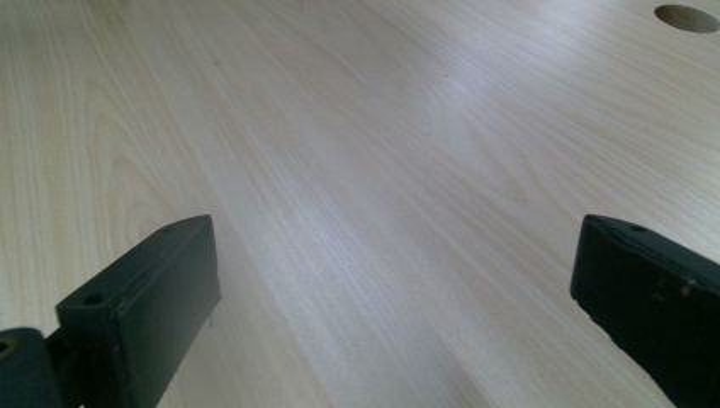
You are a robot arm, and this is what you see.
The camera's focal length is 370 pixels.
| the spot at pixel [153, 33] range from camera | 11.1 in |
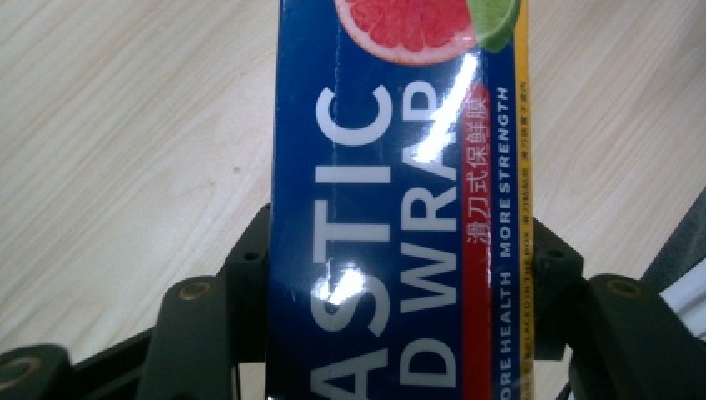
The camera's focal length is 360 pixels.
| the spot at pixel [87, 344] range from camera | 7.2 in |
